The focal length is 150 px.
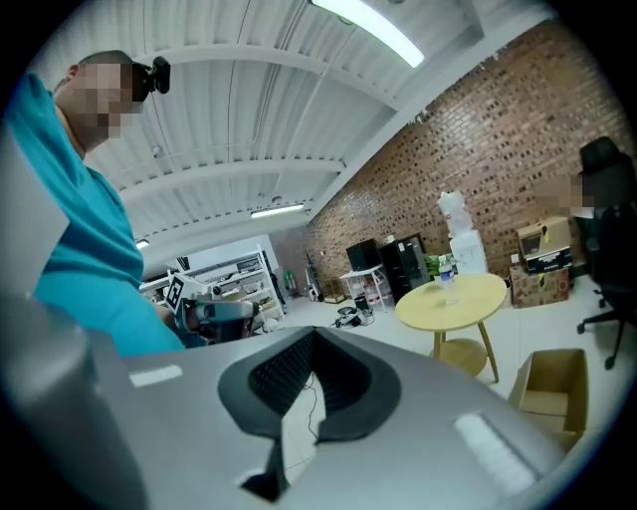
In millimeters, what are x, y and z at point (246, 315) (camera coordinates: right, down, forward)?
(-102, 95, 194)

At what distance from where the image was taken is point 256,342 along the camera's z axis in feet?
0.243

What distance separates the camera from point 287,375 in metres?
0.072

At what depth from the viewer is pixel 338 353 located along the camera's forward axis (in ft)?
0.249

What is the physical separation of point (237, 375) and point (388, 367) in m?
0.069

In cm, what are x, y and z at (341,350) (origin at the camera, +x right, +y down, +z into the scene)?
(1.4, 5.6, 7.4)

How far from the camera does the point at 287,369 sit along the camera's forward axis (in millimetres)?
72

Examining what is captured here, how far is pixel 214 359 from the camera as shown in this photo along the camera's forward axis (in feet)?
0.176

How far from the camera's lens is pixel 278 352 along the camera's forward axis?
6.7cm

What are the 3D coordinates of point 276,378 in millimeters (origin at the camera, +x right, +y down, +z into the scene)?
(-22, 68, 64)

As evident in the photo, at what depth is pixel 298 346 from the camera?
0.083m

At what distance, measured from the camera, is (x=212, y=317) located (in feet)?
0.626

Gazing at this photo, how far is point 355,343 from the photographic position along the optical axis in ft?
0.261
